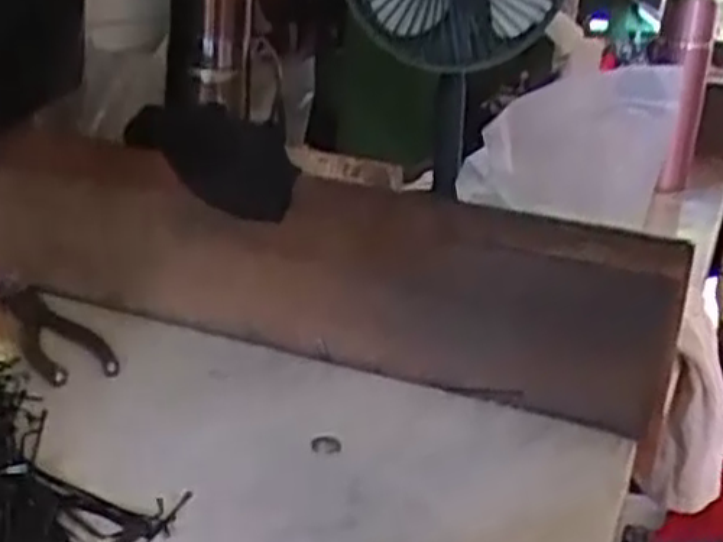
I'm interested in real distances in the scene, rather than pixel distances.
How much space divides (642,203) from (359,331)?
195 mm

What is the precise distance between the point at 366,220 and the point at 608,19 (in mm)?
1986

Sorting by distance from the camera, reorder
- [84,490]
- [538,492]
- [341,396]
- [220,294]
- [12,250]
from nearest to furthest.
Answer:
1. [84,490]
2. [538,492]
3. [341,396]
4. [220,294]
5. [12,250]

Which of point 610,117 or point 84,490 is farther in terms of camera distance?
point 610,117

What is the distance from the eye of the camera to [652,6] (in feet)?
8.349

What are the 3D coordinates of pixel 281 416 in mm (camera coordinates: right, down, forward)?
(-45, 82, 552)

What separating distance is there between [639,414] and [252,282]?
254 millimetres

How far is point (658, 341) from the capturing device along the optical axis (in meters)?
0.593

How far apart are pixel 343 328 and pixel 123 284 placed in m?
0.175

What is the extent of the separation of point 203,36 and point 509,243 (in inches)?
13.01

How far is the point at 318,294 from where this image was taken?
0.633 m

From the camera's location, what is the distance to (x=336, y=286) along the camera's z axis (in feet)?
2.074

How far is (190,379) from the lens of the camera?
58.8cm

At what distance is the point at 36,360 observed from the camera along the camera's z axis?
0.580 metres

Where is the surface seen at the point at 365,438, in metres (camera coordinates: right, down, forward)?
(0.002, 0.094, 0.552)

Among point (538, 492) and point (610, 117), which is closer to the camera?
point (538, 492)

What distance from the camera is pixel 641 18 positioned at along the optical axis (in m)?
2.502

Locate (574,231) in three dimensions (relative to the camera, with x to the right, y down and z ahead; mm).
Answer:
(130, -24, 612)

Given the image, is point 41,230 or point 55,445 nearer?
point 55,445

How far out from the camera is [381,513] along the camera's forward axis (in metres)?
0.476

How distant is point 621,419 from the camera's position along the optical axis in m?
0.602

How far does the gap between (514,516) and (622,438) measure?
0.121 metres

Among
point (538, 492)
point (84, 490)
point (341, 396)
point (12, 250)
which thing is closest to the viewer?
point (84, 490)
